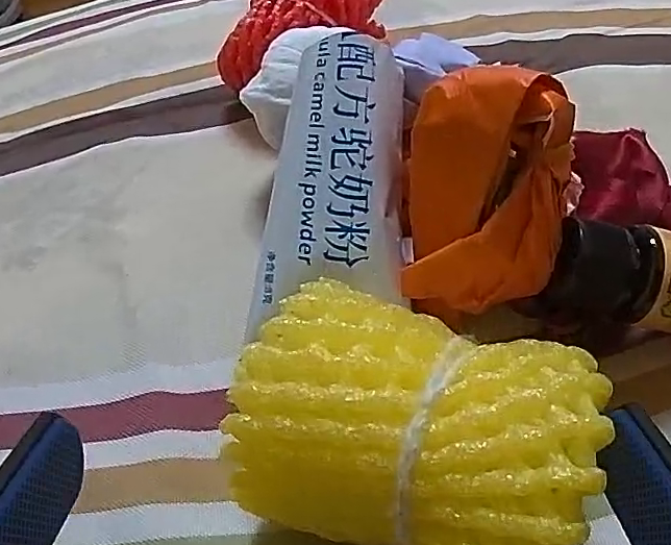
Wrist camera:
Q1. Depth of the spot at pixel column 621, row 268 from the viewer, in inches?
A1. It's roughly 5.0 inches from the lens.

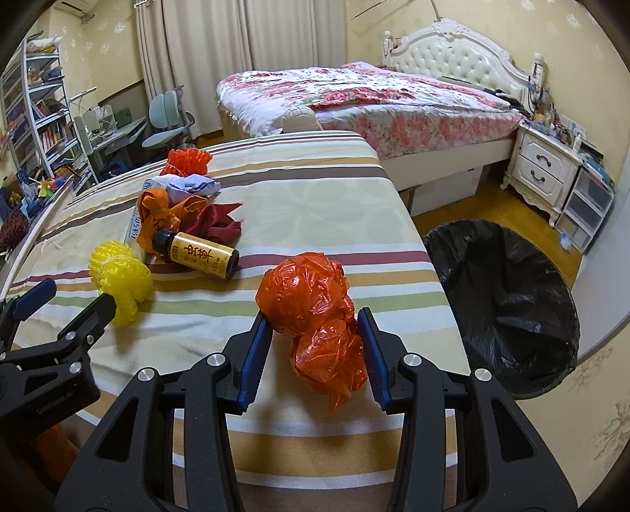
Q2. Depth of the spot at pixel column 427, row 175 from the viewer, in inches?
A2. It's roughly 38.1 inches from the lens.

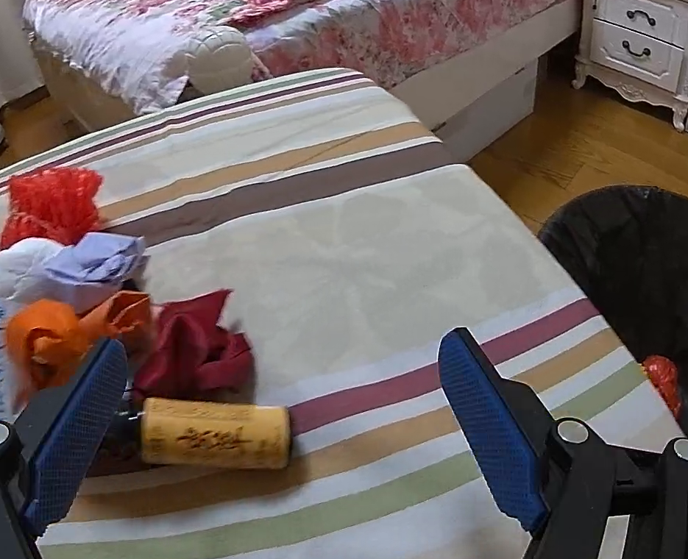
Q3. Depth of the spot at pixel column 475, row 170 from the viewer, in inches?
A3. It's roughly 50.7 inches from the lens.

